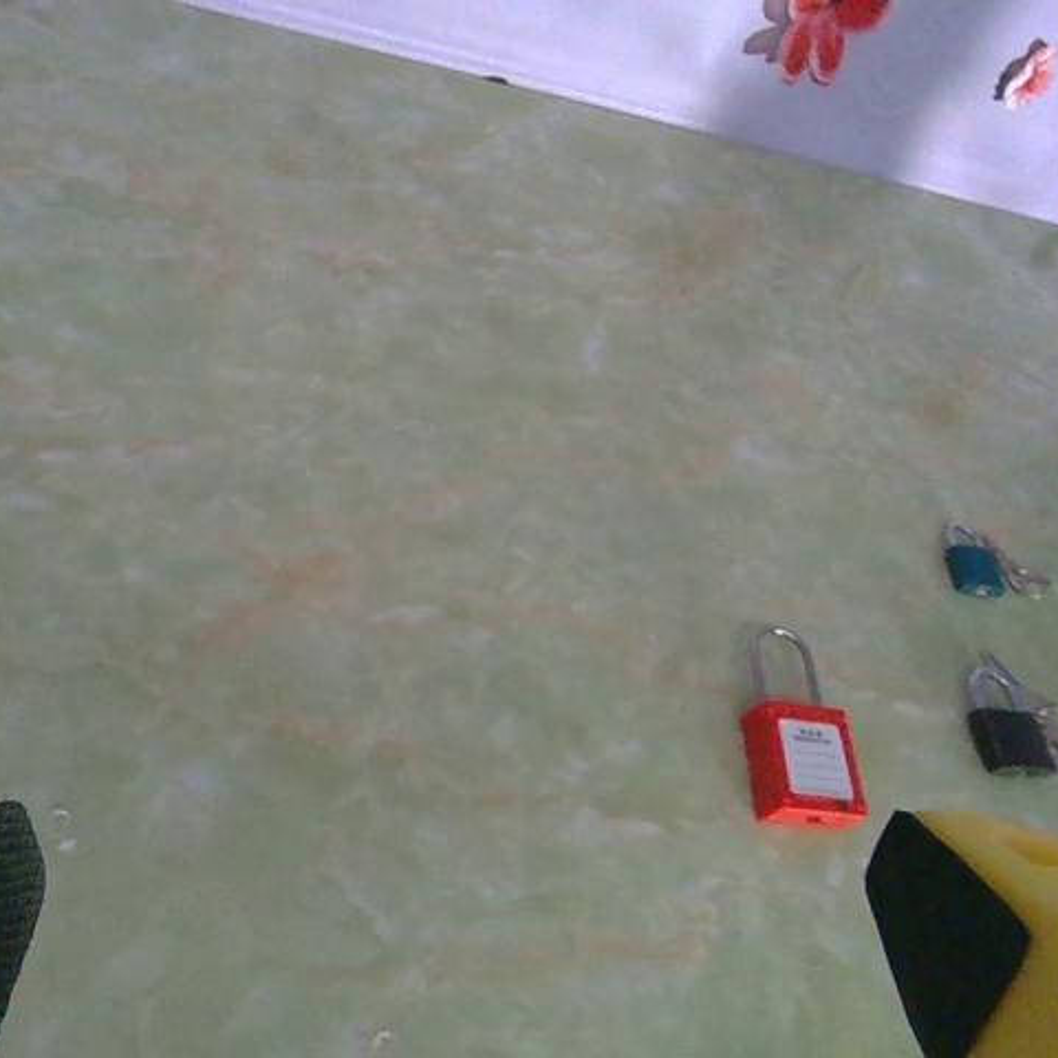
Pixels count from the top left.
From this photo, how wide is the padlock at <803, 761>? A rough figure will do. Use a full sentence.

The real-world width of the padlock at <803, 761> is close to 4 centimeters.

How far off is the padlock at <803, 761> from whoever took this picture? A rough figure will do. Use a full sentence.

The depth at the padlock at <803, 761> is 34 centimeters.

